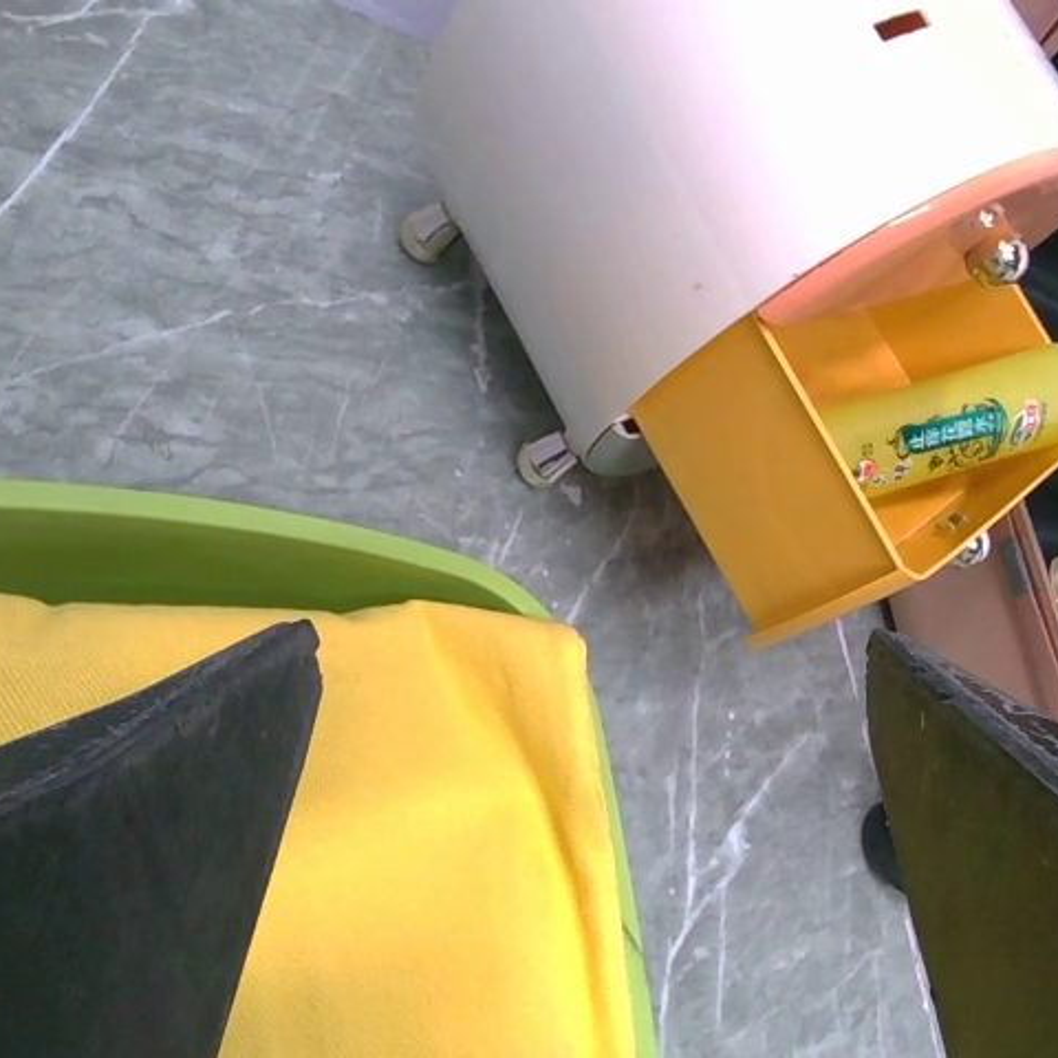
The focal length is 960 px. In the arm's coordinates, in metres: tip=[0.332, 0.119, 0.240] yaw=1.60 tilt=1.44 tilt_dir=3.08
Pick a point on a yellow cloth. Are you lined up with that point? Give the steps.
Yellow cloth: at (437, 946)
Spot straight below the gripper: (215, 866)
Offset right in the image: about 0.046 m
Offset up in the image: about -0.027 m
Image right, in the arm's axes = (cos(yaw), sin(yaw)) = (cos(1.60), sin(1.60)) = (-0.029, 1.000)
Image up, in the arm's axes = (-sin(yaw), cos(yaw)) = (-1.000, -0.029)
Move = offset right * image right + offset up * image up = 0.046 * (-0.029, 1.000) + (-0.027) * (-1.000, -0.029) = (0.026, 0.047) m
New position = tip + move = (0.332, 0.119) + (0.026, 0.047) = (0.358, 0.166) m
Length of the move = sqrt(0.026^2 + 0.047^2) = 0.054 m
Lined up (within 0.02 m)? 0.054 >= 0.02, so no
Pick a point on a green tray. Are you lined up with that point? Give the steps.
Green tray: at (47, 541)
Spot straight below the gripper: (215, 866)
Offset right in the image: about -0.077 m
Offset up in the image: about 0.063 m
Image right, in the arm's axes = (cos(yaw), sin(yaw)) = (cos(1.60), sin(1.60)) = (-0.029, 1.000)
Image up, in the arm's axes = (-sin(yaw), cos(yaw)) = (-1.000, -0.029)
Move = offset right * image right + offset up * image up = -0.077 * (-0.029, 1.000) + 0.063 * (-1.000, -0.029) = (-0.061, -0.079) m
New position = tip + move = (0.332, 0.119) + (-0.061, -0.079) = (0.271, 0.040) m
Length of the move = sqrt((-0.061)^2 + (-0.079)^2) = 0.100 m
Lined up (within 0.02 m)? 0.100 >= 0.02, so no
